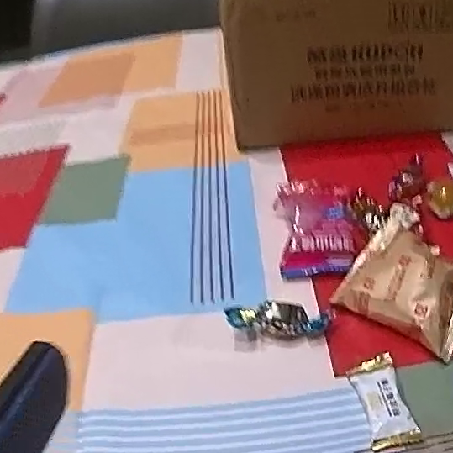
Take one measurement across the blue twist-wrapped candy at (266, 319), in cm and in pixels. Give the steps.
Real size: about 5.9 cm
Endpoints: (226, 319), (327, 321)
Apparent size = sqrt((327 - 226)^2 + (321 - 319)^2) = 101 px
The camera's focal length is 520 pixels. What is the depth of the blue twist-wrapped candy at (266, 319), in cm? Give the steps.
Depth = focal length * real size / apparent size = 520 * 5.9 / 101 = 30.4 cm
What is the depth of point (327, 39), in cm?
41.8
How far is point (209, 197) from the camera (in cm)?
42.6
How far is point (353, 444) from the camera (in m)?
0.237
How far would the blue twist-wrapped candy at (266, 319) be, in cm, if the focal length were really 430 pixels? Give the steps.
Depth = focal length * real size / apparent size = 430 * 5.9 / 101 = 25.1 cm
